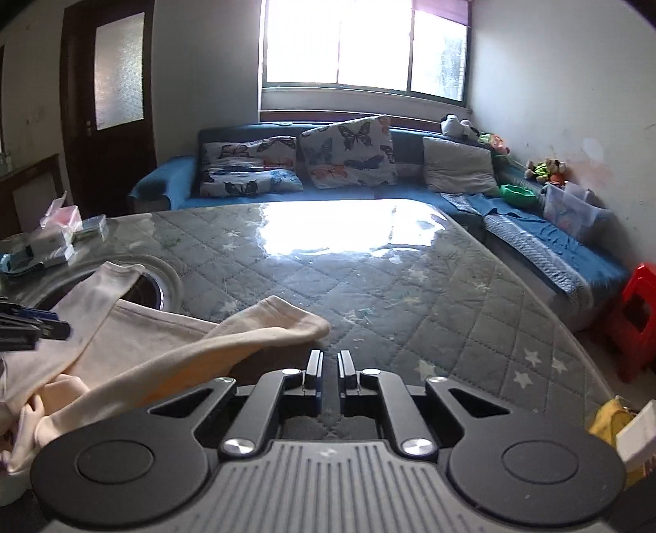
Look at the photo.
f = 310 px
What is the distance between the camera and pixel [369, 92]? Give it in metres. 2.386 m
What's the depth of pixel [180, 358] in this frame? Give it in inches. 6.9 in
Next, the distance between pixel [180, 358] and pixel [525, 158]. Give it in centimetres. 274.3 cm
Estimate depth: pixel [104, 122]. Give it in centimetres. 181.5 cm
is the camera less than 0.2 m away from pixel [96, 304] no
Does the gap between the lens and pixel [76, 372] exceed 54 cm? no
